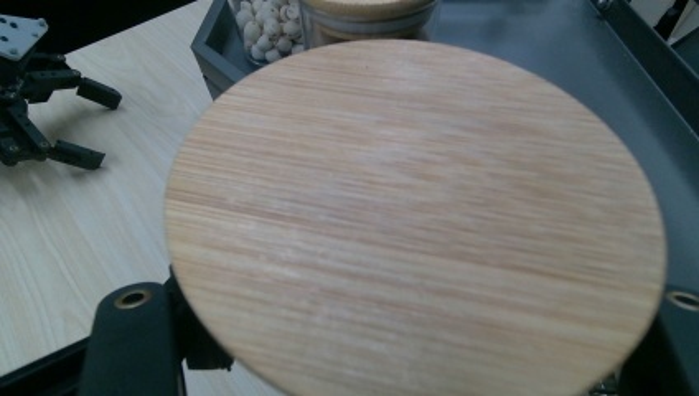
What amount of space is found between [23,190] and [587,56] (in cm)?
52.4

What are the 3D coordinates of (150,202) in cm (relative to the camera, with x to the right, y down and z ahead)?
(-19.4, 0.4, 35.0)

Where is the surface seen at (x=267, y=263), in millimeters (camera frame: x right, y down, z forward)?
(-14, 11, 61)

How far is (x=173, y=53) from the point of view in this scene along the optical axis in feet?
1.660

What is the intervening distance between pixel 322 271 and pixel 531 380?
3.5 centimetres

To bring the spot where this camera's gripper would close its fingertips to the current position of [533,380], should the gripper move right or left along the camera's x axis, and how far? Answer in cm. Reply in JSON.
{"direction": "right", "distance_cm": 1.7}

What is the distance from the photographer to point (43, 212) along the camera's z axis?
0.345 m

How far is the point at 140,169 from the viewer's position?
1.233 feet

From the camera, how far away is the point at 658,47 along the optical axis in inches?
9.42

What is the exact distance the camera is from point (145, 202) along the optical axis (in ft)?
1.148

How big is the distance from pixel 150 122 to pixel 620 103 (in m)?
0.453

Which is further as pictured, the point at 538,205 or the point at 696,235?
the point at 696,235

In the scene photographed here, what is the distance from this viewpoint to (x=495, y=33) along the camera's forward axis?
28.9cm

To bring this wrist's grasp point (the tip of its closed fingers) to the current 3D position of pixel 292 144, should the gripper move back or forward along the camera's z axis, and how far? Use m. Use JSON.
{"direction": "back", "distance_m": 0.036}

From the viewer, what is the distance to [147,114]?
429 mm

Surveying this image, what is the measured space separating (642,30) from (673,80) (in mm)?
49

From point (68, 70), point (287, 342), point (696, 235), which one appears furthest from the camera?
point (68, 70)

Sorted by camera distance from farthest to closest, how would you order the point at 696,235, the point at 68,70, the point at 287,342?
the point at 68,70
the point at 696,235
the point at 287,342

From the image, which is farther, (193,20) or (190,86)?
(193,20)

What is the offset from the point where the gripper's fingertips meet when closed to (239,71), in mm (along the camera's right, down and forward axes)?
(-79, -88, 119)

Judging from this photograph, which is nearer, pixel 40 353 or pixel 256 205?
pixel 256 205

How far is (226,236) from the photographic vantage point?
64 millimetres

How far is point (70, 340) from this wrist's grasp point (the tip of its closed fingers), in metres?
0.293

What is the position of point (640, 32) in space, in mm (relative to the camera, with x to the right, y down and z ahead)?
(208, -118, 254)

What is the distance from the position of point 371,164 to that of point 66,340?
0.320m

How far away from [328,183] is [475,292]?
0.033m

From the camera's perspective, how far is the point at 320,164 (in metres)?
0.073
